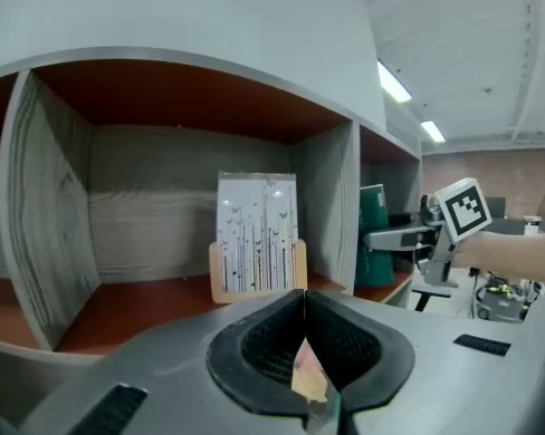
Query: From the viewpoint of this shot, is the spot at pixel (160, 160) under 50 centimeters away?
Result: Yes.
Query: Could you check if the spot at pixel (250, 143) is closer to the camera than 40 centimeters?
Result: Yes.
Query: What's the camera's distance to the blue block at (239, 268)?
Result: Not visible.
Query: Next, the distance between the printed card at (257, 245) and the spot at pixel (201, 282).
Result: 10.0 centimeters.
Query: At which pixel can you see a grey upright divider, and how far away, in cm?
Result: (330, 209), 21.0 centimeters
